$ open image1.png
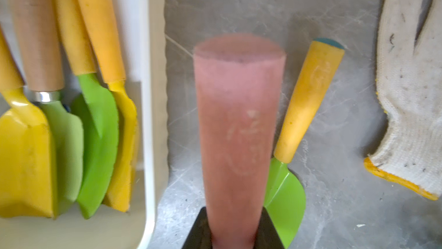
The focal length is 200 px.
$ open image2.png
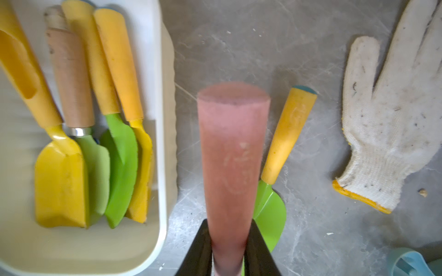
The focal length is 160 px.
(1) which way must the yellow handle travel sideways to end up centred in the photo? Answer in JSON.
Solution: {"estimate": "left"}
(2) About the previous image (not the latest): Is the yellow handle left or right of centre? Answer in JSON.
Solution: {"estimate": "right"}
